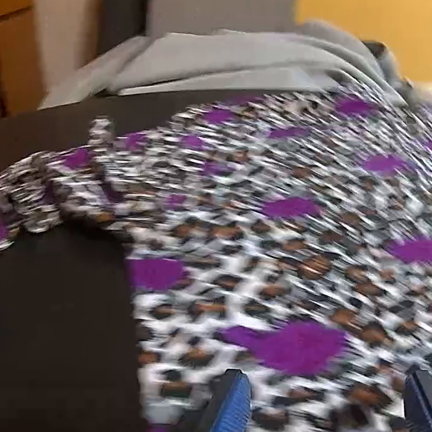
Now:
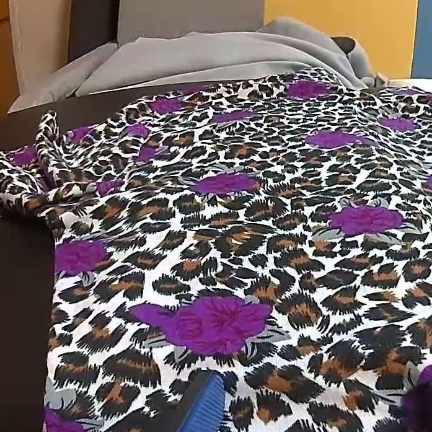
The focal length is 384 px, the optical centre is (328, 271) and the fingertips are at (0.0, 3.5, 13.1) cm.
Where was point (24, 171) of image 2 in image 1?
[80, 178]
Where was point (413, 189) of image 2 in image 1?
out of view
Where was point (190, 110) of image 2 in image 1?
[242, 122]
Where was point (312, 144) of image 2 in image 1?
[366, 169]
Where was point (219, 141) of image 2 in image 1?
[277, 159]
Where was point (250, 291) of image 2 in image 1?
[327, 316]
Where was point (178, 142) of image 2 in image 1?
[235, 158]
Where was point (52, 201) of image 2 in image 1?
[121, 215]
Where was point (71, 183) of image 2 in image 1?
[136, 196]
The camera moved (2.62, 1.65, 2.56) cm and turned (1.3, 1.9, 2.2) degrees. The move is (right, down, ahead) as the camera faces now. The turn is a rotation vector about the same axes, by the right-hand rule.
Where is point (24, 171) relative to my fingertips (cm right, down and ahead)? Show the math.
Match in image 1: (80, 178)
Lens distortion: too large to triangulate
Depth by eye: about 19.9 cm
Right of the camera: about -21.4 cm
Down from the camera: about -7.1 cm
Offset = (right, down, depth) - fingertips = (-21.4, -7.1, 19.9) - (0.0, 3.5, 13.1) = (-21.4, -10.6, 6.8) cm
Between the fingers? no
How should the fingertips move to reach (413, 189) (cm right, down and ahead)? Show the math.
Match in image 1: out of view, so can't triangulate
Depth by eye: about 23.0 cm
Right of the camera: about 5.3 cm
Down from the camera: about -5.1 cm
Offset = (right, down, depth) - fingertips = (5.3, -5.1, 23.0) - (0.0, 3.5, 13.1) = (5.3, -8.6, 9.9) cm
Between the fingers? no
